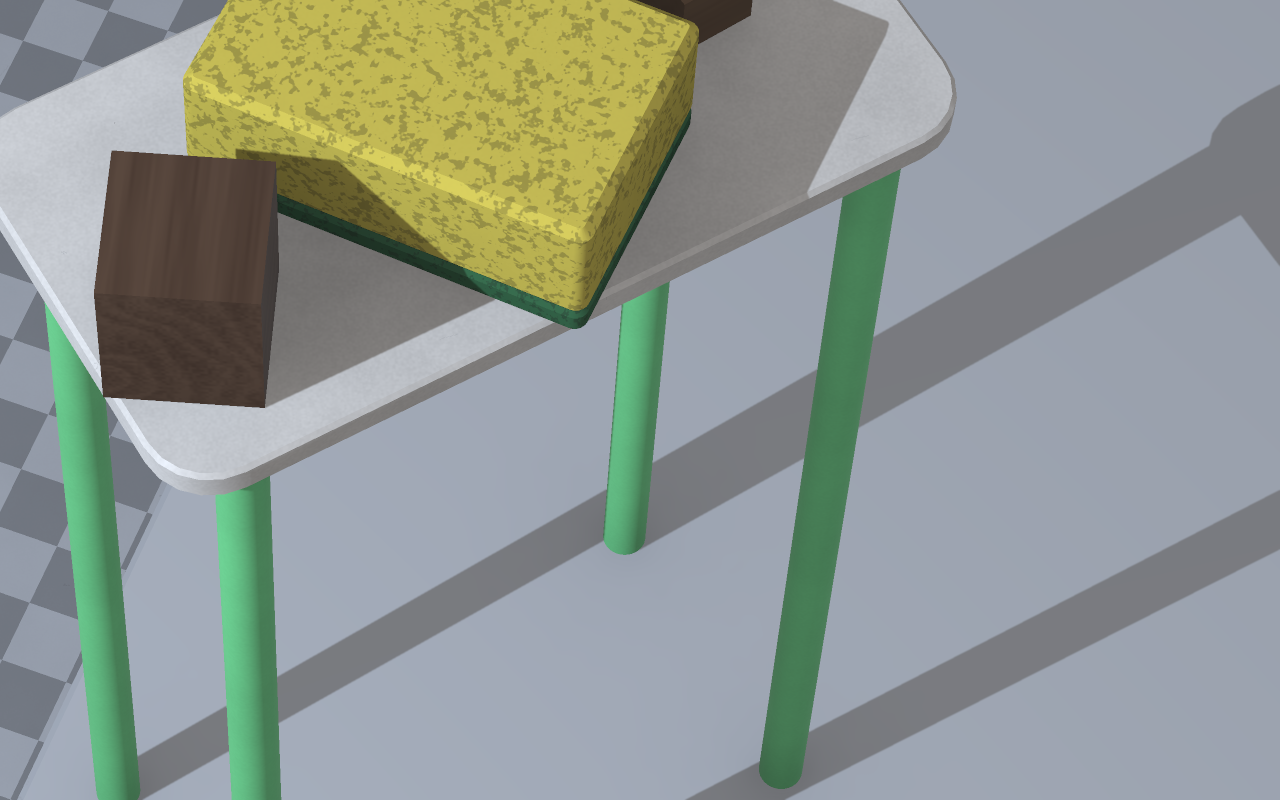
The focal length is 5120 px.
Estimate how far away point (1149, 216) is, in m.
1.396
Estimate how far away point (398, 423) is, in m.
1.353
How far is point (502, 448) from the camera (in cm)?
135.0
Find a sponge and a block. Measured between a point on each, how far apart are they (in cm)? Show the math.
Sponge: at (456, 129), depth ≈ 99.7 cm
Block: at (187, 279), depth ≈ 97.2 cm
Offset in the image plane ≈ 5.8 cm
Depth offset = 99.7 - 97.2 = 2.5 cm
Distance = √(offset in the image plane² + depth offset²) = √(5.8² + 2.5²) = 6.3 cm
